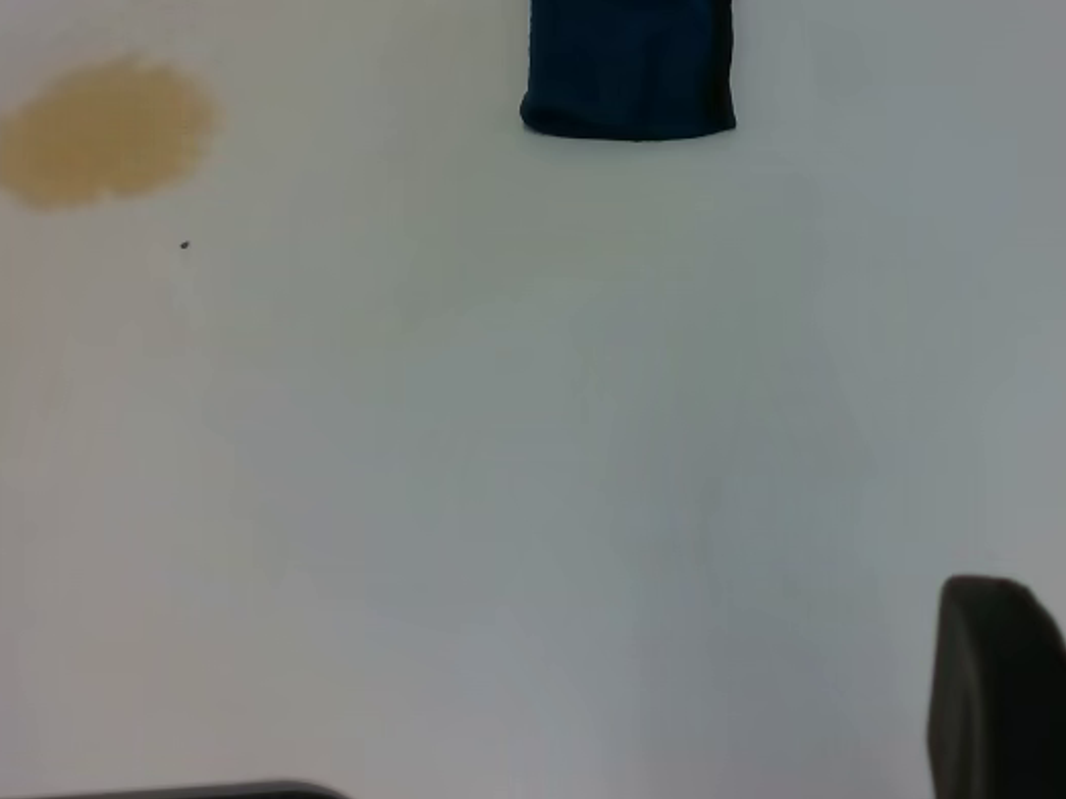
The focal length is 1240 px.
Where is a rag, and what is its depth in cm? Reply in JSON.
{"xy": [630, 47], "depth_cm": 63.2}
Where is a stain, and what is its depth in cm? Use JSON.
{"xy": [98, 131], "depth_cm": 61.3}
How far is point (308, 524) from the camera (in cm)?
50.1
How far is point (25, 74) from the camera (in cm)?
63.4
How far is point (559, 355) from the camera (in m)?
0.543
